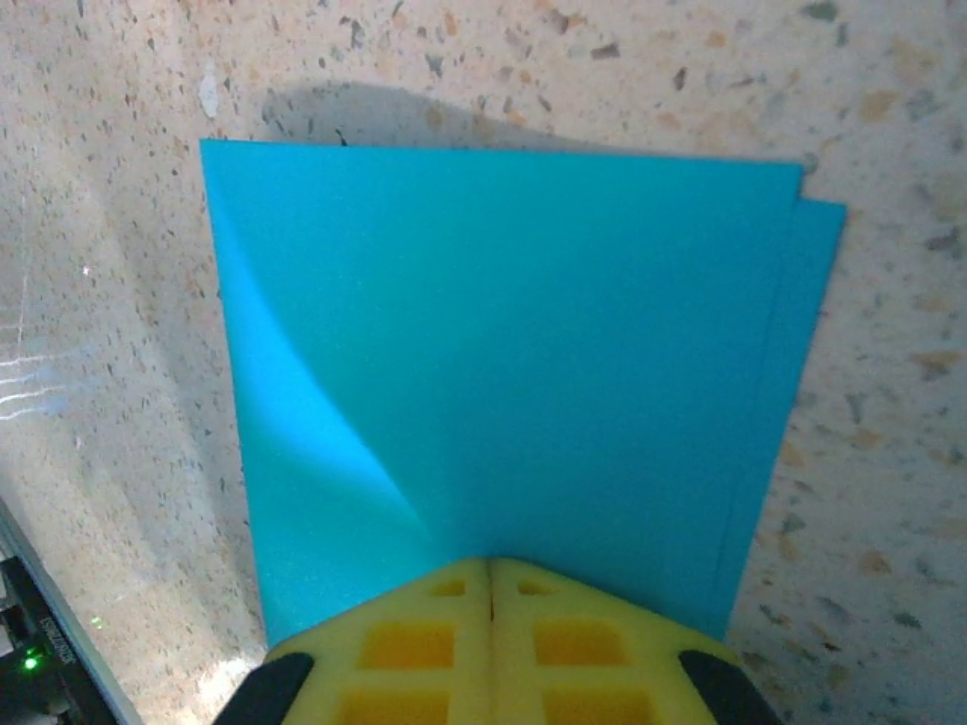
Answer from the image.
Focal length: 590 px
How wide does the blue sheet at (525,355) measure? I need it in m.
0.057 meters

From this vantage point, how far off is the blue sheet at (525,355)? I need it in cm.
7.8 centimeters

